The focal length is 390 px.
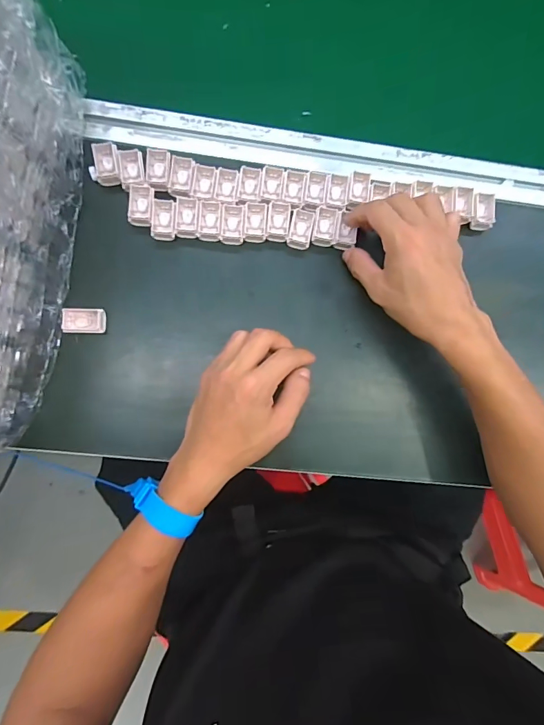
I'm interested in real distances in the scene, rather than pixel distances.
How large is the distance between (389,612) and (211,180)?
16.55 inches

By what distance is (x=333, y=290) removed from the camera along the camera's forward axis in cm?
38.8

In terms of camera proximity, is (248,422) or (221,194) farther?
(221,194)

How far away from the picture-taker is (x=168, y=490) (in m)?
0.32

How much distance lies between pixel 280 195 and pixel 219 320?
13.7 centimetres

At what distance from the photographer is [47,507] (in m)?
1.18

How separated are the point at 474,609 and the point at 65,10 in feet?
4.87

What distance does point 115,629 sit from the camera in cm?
29.0

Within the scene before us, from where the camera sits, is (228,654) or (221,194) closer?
(228,654)

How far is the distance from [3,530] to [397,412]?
1186mm

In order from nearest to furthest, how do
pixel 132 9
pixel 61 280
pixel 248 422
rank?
1. pixel 248 422
2. pixel 61 280
3. pixel 132 9

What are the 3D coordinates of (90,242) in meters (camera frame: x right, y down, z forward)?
(-0.168, -0.112, 0.365)

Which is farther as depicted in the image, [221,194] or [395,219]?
[221,194]

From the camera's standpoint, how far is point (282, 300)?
1.252ft

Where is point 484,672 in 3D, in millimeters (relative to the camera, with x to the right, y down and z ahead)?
(138, 202, 254)

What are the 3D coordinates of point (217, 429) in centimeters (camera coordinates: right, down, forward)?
(-4.3, 5.3, 31.4)

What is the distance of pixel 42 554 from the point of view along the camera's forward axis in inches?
45.35

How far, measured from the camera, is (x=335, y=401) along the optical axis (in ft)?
1.25

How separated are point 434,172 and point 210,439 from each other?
0.35 meters

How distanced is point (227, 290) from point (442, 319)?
0.633ft

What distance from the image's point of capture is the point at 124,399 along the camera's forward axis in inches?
14.54

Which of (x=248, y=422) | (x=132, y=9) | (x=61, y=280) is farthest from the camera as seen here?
(x=132, y=9)

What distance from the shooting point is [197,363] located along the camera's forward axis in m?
0.37
